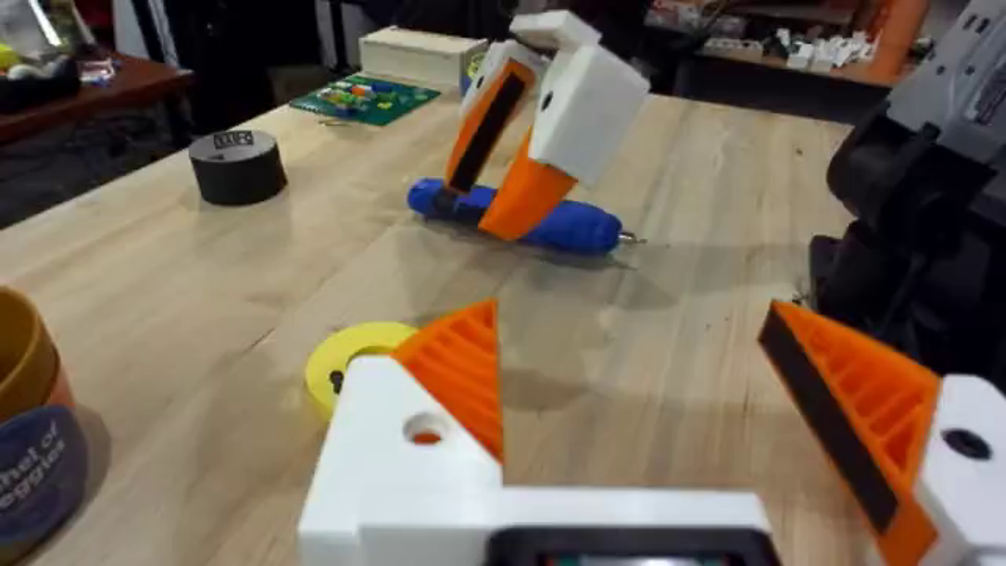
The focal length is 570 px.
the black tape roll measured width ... 0.082 metres.
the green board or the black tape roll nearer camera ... The black tape roll.
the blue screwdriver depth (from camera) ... 0.508 metres.
